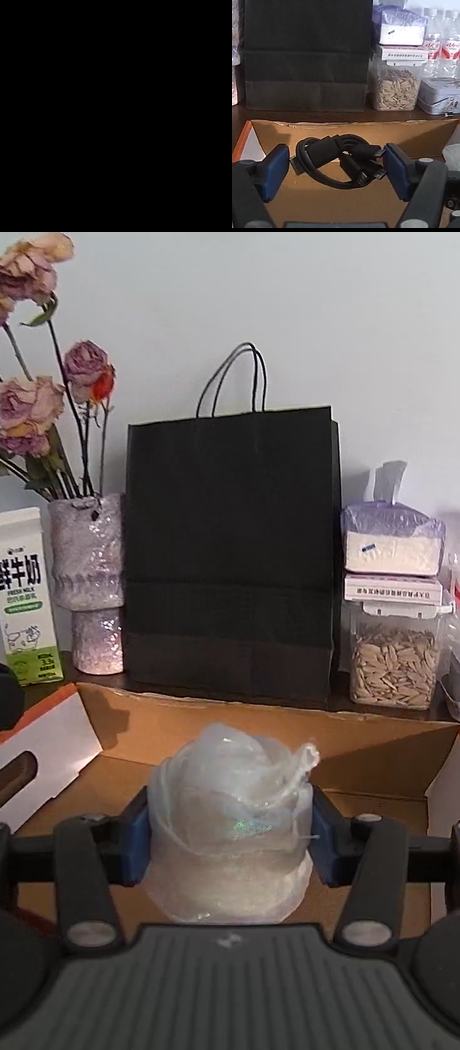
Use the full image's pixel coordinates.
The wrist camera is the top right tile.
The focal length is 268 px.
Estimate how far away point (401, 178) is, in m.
0.108
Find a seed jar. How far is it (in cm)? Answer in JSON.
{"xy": [396, 86], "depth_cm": 55.7}
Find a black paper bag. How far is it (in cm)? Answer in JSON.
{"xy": [309, 28], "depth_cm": 51.2}
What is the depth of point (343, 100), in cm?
56.2
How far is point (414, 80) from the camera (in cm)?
56.0
